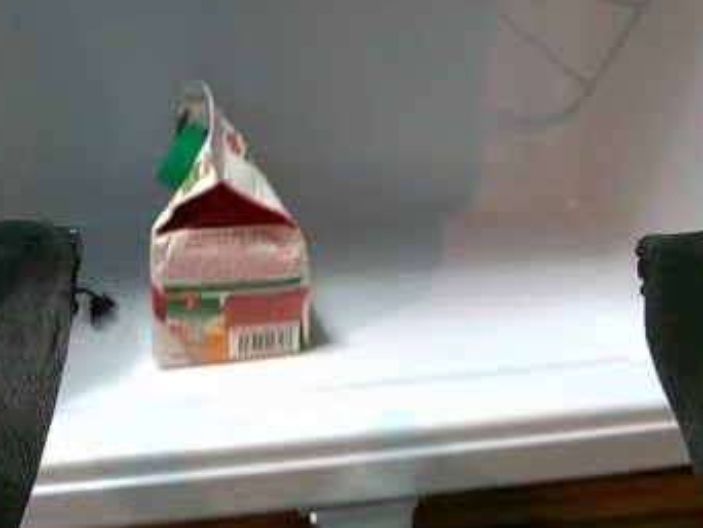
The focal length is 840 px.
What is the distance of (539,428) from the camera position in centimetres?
34.2

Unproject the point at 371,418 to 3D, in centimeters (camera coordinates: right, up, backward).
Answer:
(0.7, -6.0, -33.8)

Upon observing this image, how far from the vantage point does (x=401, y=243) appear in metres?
0.46

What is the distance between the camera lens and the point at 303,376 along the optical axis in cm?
35.9

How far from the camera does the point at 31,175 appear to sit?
444 millimetres

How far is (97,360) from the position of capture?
1.192 feet

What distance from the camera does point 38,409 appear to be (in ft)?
0.29

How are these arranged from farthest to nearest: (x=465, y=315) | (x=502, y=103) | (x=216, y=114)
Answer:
(x=502, y=103), (x=465, y=315), (x=216, y=114)

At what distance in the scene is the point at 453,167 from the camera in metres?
0.49

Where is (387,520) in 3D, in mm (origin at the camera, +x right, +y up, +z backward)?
(13, -98, -333)

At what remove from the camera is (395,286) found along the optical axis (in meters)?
0.42

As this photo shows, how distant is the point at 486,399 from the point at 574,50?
223 mm

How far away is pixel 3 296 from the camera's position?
7.5 cm

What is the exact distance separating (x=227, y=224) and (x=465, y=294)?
14.1 centimetres

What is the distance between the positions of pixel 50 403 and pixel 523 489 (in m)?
0.29

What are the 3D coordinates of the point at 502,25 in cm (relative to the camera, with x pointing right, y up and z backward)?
(8.5, 13.4, -46.0)

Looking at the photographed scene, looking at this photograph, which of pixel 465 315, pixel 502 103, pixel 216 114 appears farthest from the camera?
pixel 502 103

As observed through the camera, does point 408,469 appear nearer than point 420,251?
Yes

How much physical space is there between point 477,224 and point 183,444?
22.7 cm

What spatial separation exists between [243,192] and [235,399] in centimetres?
8.8

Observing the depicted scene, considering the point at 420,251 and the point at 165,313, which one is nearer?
the point at 165,313

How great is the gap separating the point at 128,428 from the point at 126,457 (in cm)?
1.5

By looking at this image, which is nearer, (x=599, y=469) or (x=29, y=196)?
(x=599, y=469)
